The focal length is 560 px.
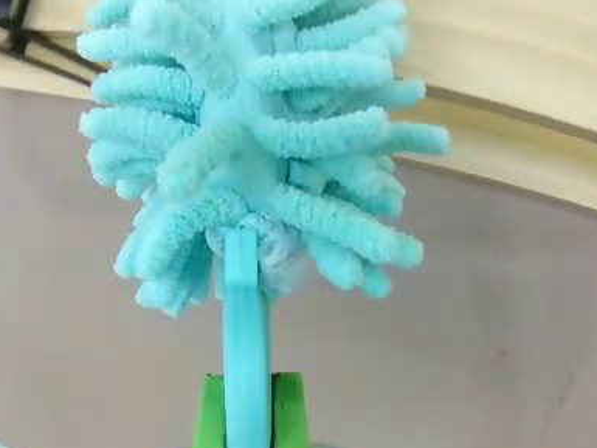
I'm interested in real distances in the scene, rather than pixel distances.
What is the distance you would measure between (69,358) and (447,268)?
0.416m

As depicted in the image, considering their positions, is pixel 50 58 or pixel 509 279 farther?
pixel 509 279

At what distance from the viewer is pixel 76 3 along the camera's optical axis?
201mm

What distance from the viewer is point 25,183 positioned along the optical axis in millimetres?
586

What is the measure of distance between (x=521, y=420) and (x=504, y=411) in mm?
21

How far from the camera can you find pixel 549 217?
49.1 cm

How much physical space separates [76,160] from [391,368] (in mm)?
393

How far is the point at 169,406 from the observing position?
0.558 meters

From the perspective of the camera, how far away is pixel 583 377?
483 millimetres

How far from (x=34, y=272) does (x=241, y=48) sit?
1.852 ft

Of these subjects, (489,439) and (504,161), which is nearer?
(504,161)

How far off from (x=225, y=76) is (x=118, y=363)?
52.8 centimetres

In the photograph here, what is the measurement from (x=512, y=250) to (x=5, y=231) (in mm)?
548

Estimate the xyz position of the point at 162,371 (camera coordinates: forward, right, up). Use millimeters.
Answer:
(558, -141, -154)

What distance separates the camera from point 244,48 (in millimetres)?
106

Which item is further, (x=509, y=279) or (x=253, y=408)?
(x=509, y=279)

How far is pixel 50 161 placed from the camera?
579mm

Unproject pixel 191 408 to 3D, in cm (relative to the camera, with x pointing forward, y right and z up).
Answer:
(55.3, -11.0, -19.2)

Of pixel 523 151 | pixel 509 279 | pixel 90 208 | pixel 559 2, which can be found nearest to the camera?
pixel 559 2

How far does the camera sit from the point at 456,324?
506mm

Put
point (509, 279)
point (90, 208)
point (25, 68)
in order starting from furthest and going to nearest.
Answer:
1. point (90, 208)
2. point (509, 279)
3. point (25, 68)

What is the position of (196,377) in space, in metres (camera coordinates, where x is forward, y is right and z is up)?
(0.551, -0.104, -0.157)

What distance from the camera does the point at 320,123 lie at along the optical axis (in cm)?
10.5
